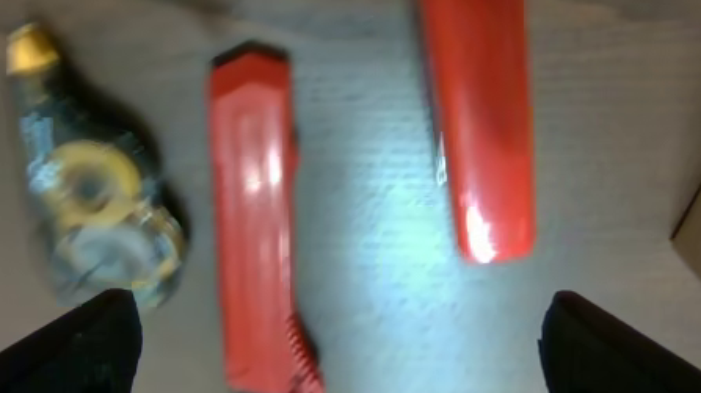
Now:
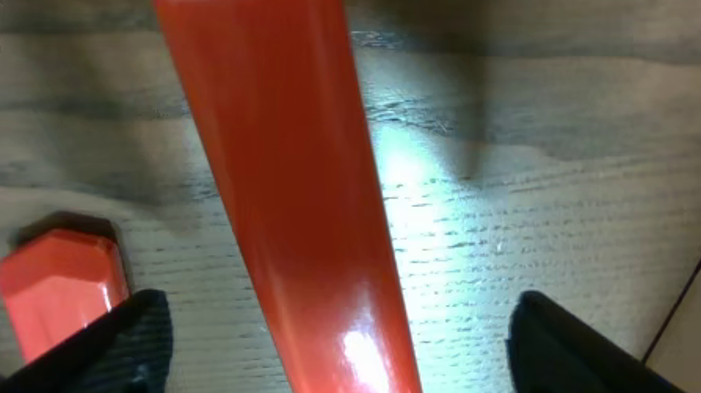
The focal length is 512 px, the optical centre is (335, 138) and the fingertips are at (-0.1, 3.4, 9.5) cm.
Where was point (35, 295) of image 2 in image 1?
[235, 96]
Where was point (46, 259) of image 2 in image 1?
[245, 70]
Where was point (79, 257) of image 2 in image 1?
[268, 70]
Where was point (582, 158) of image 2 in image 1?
[645, 20]
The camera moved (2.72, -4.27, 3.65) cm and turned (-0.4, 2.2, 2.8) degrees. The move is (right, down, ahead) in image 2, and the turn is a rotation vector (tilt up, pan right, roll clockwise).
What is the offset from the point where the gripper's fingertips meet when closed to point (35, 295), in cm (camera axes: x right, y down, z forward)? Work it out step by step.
Same point in image 1: (235, 96)
Lens distortion: small
Corrected for the turn = (235, 96) rotated by (0.4, -2.2, -2.8) degrees = (212, 97)
Disparity in y = 97 − 295 = -198 px
Pixels from centre = 97 − 138 = -41 px
Depth = (focal length × move down − pixels from centre × move ahead) / disparity = (512 × (-4.27) − (-41) × 3.65) / (-198) = (-2186.24 − (-149.65)) / (-198) = -2036.59 / (-198) = 10.3 cm
Right of the camera = (x − centre x) × depth / focal length = (35 − 335) × 10.3 / 512 = -6.0 cm
Down from the camera = (y − centre y) × depth / focal length = (295 − 138) × 10.3 / 512 = 3.2 cm
From the fingertips = (right, down, depth) − fingertips = (-6.0, 3.2, 10.3) − (-0.1, 3.4, 9.5) = (-5.9, -0.2, 0.8) cm
If I closed now, would that point be between the fingertips? no
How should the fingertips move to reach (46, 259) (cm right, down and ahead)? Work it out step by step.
Same point in image 1: (245, 70)
Lens distortion: small
Corrected for the turn = (245, 70) rotated by (0.4, -2.2, -2.8) degrees = (221, 71)
Disparity in y = 71 − 259 = -188 px
Pixels from centre = 71 − 138 = -67 px
Depth = (focal length × move down − pixels from centre × move ahead) / disparity = (512 × (-4.27) − (-67) × 3.65) / (-188) = (-2186.24 − (-244.55)) / (-188) = -1941.69 / (-188) = 10.3 cm
Right of the camera = (x − centre x) × depth / focal length = (46 − 335) × 10.3 / 512 = -5.8 cm
Down from the camera = (y − centre y) × depth / focal length = (259 − 138) × 10.3 / 512 = 2.4 cm
From the fingertips = (right, down, depth) − fingertips = (-5.8, 2.4, 10.3) − (-0.1, 3.4, 9.5) = (-5.7, -1.0, 0.8) cm
If I closed now, would that point be between the fingertips? no
